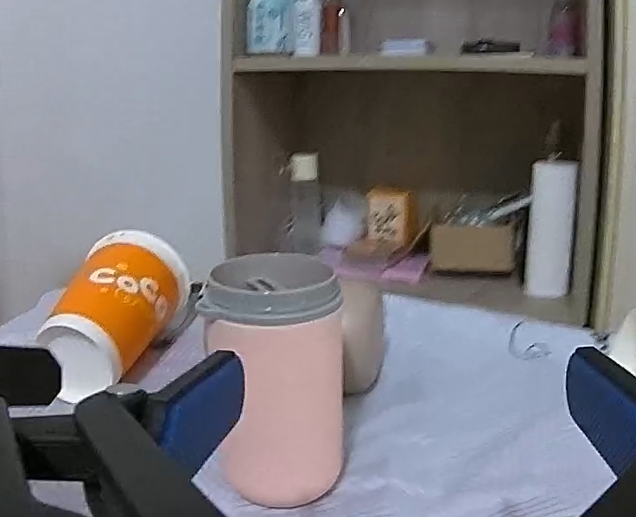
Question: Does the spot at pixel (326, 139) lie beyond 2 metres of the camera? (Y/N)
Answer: N

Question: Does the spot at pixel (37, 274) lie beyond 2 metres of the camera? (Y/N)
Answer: N

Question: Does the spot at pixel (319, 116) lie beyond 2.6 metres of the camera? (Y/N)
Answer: N

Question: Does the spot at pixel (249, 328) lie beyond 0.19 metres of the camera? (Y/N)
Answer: Y

